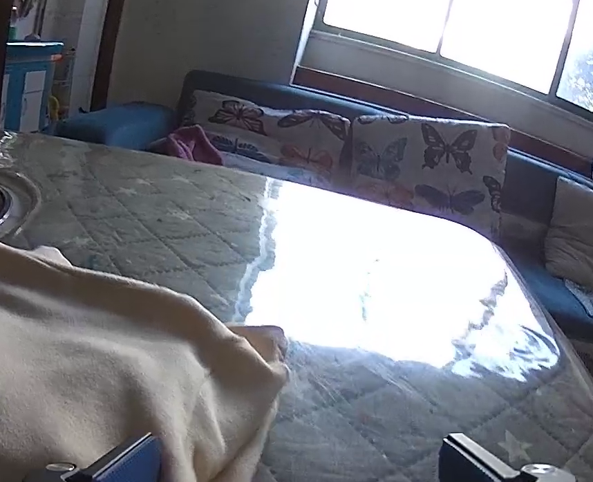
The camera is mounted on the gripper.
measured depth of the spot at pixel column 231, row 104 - 6.1 feet.
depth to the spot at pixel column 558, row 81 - 8.5 feet.
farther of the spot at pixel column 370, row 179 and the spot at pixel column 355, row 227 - The spot at pixel column 370, row 179.
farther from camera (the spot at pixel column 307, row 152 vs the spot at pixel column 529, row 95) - The spot at pixel column 529, row 95.
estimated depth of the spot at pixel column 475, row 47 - 8.5 feet.
